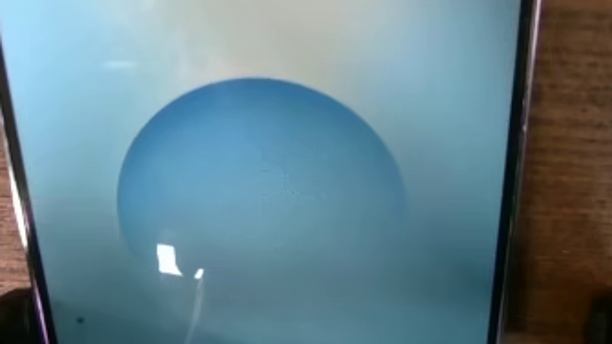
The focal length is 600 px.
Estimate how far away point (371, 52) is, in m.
0.08
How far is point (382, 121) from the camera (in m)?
0.08
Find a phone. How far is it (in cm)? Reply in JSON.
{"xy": [262, 15], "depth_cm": 7.6}
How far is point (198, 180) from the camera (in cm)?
8.3
